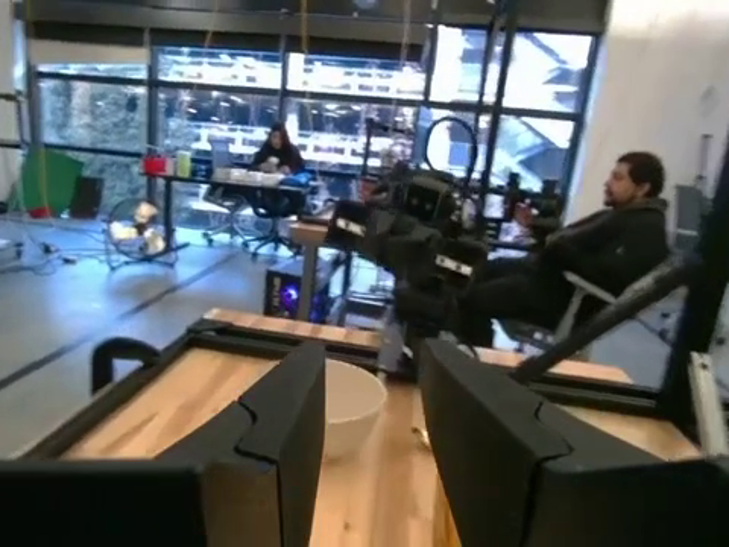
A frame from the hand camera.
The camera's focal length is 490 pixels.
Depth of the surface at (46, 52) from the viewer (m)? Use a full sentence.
Looking through the camera, the surface at (46, 52) is about 4.454 m away.
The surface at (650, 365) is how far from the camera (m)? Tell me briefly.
The surface at (650, 365) is at a depth of 3.127 m.
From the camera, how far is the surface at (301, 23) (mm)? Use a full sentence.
The surface at (301, 23) appears at a camera distance of 4287 mm.
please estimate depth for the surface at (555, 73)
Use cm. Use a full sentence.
In this image, the depth of the surface at (555, 73) is roughly 410.8 cm.
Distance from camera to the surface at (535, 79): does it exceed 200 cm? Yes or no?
yes
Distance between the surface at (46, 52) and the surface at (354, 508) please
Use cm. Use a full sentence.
The segment joining the surface at (46, 52) and the surface at (354, 508) has a length of 551.0 cm.
